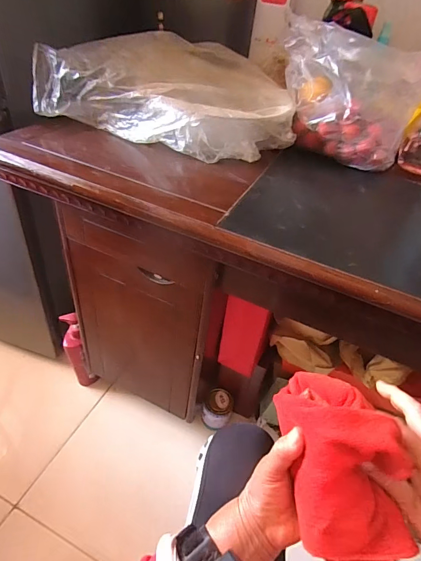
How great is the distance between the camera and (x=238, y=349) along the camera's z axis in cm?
84.8

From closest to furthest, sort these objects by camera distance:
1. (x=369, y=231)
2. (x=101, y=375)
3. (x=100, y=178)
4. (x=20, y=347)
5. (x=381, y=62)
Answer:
(x=100, y=178) → (x=381, y=62) → (x=369, y=231) → (x=101, y=375) → (x=20, y=347)

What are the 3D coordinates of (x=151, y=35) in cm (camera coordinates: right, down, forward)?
(-11.8, -49.0, 71.4)

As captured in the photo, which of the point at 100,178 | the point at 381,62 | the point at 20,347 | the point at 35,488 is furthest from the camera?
the point at 20,347

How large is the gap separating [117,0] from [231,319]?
792 millimetres

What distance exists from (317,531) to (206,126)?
1.820ft

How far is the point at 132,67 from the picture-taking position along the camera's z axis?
633 mm

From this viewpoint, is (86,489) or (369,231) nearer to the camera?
(369,231)

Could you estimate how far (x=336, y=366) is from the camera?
2.721 feet

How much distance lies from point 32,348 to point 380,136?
202.0cm

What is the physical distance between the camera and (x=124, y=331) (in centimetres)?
85.5

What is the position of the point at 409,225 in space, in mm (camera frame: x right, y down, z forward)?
(393, -109, 707)

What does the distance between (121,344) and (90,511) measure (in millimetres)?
431

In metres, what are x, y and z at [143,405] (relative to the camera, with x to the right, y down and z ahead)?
(-0.188, 0.353, 1.010)

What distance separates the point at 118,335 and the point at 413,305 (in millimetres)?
661

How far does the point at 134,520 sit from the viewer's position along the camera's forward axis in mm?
903

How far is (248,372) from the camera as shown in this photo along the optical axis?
869mm

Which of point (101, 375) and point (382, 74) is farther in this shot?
point (101, 375)

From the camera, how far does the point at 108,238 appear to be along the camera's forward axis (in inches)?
26.42

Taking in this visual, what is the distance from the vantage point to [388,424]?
308 mm

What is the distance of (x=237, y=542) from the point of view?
0.344m

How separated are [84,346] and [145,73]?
0.678 meters

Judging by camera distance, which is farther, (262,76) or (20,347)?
(20,347)
